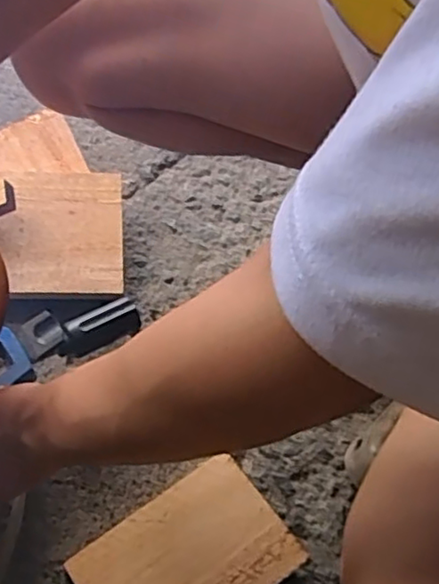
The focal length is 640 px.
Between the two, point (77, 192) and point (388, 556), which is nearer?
point (388, 556)

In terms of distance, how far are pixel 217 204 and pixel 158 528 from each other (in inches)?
15.14

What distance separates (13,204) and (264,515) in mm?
391

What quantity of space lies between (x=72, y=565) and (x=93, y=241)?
0.324m

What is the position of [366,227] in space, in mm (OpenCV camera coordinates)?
(35, -16, 168)

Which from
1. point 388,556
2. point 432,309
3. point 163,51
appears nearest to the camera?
point 432,309

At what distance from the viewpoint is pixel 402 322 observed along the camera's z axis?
0.558 ft

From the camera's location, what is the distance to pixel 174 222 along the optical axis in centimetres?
75.0

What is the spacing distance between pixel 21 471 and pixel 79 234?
0.350m

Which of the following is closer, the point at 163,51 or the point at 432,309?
the point at 432,309

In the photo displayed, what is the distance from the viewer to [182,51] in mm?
496

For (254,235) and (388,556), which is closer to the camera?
(388,556)

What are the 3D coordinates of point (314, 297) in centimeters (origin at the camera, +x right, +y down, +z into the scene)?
(2.5, 0.1, 18.4)

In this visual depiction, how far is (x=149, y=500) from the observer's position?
576mm

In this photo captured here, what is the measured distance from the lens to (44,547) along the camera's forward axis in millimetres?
541

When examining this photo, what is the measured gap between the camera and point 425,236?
158 mm

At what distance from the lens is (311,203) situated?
0.187 metres

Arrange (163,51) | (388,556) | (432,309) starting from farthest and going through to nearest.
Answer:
(163,51), (388,556), (432,309)

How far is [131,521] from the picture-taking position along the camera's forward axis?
54.7 centimetres

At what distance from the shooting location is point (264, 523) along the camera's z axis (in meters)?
0.567

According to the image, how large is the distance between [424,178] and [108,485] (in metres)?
0.495

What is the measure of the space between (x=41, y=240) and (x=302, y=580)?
40.9cm

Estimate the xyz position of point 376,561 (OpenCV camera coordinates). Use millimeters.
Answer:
(59, 106, 267)
